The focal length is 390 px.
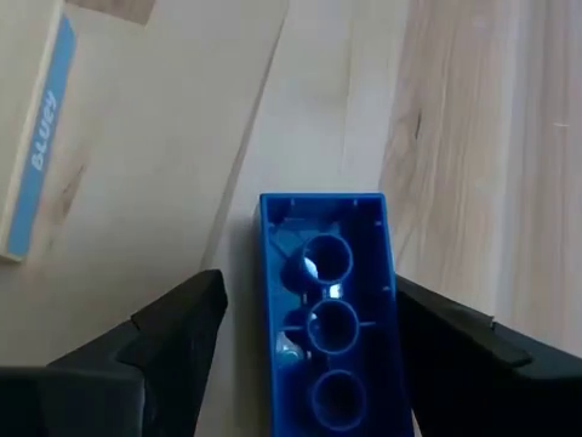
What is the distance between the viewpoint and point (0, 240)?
0.302ft

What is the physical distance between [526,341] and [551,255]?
0.075 m

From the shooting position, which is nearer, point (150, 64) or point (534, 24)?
point (150, 64)

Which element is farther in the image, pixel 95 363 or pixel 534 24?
pixel 534 24

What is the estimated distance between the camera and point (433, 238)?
4.96 inches

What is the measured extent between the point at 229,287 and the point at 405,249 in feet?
0.179

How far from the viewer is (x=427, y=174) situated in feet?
0.434

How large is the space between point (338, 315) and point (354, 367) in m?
0.013

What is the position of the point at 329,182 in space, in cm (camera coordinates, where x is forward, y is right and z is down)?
(12.5, 1.2, -1.1)

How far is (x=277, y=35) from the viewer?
0.136m

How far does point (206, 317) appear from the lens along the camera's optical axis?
0.295 feet

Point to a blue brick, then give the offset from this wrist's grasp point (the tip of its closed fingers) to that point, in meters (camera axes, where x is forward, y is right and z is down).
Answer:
(329, 317), offset (-0.015, 0.005, 0.004)

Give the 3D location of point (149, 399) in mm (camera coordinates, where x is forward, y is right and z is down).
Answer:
(59, -22, 28)

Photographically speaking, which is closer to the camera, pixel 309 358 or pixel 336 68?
pixel 309 358

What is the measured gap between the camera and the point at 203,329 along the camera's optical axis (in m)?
0.088

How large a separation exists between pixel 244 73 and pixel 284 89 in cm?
1.4

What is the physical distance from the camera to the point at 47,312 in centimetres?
9.9

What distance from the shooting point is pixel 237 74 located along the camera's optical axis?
0.129 metres
